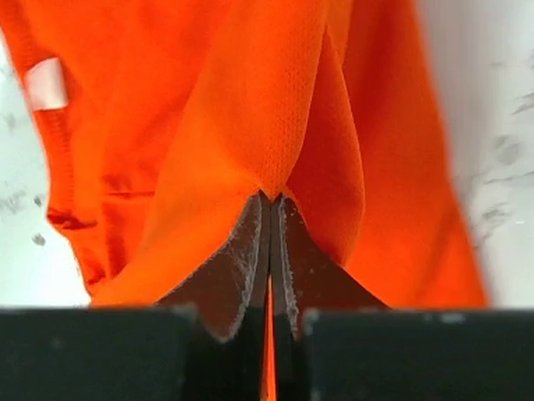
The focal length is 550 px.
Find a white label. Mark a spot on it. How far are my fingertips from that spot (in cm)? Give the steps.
Where the fingertips would meet: at (271, 211), depth ~ 14.9 cm
White label: at (46, 83), depth ~ 28.9 cm
Forward = object depth - fingertip depth = 28.9 - 14.9 = 14.0 cm
Right of the fingertips ~ -12.1 cm
Down from the fingertips ~ -4.8 cm
Distance = sqrt(forward**2 + right**2 + down**2) = sqrt(14.0**2 + (-12.1)**2 + (-4.8)**2) = 19.1 cm
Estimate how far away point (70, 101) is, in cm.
29.5
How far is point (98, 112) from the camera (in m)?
0.290
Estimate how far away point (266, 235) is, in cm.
11.5
